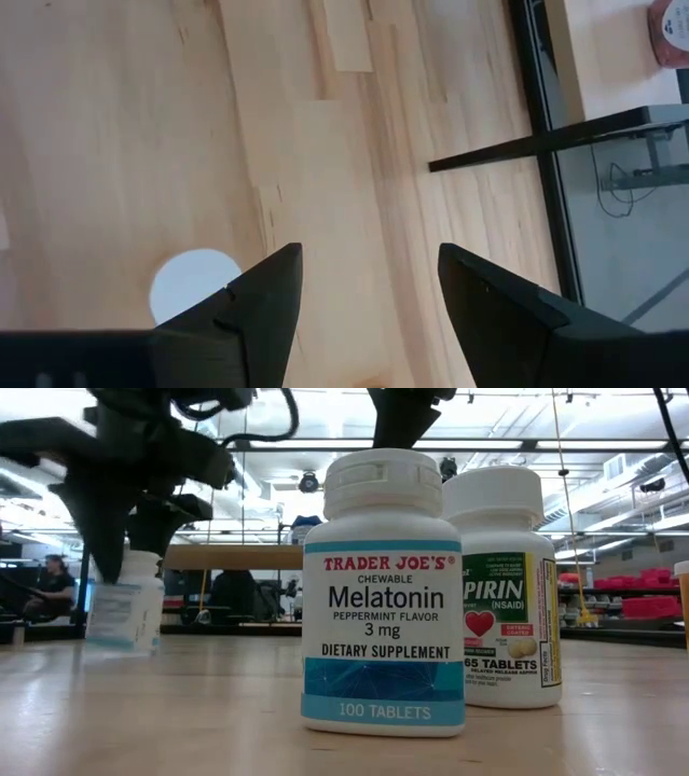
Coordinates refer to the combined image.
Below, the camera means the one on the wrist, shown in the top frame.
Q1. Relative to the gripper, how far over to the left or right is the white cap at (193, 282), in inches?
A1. left by 3.4 inches

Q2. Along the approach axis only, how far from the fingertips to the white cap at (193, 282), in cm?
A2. approx. 5.3 centimetres

